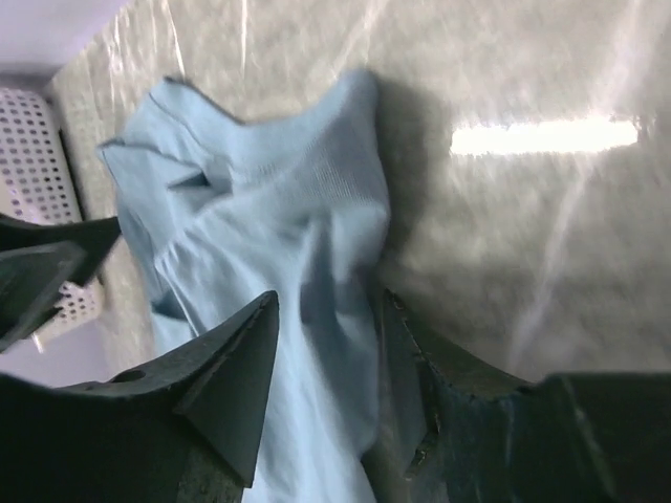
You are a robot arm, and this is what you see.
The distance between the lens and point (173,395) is 6.2 centimetres.
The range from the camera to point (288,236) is 17.2 centimetres.
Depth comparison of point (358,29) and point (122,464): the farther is point (358,29).
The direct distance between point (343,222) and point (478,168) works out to 4.9 centimetres.
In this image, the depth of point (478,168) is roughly 10.9 centimetres.
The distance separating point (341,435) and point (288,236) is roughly 8.2 centimetres.
